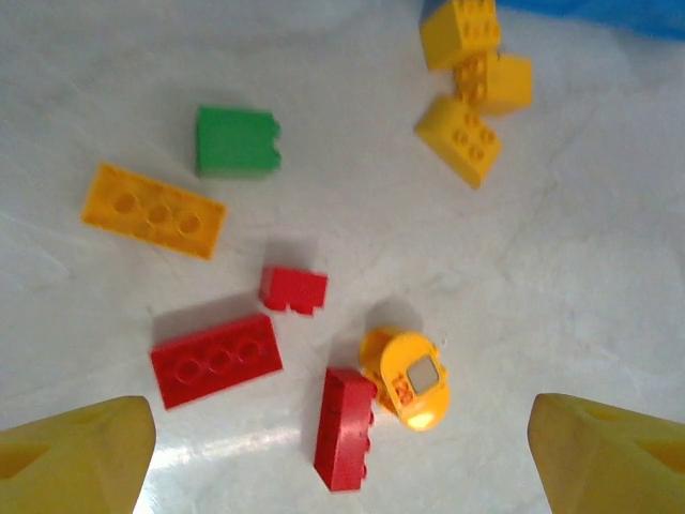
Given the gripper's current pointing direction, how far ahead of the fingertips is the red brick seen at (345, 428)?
0.105 m
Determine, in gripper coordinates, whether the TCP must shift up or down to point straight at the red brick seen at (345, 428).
down
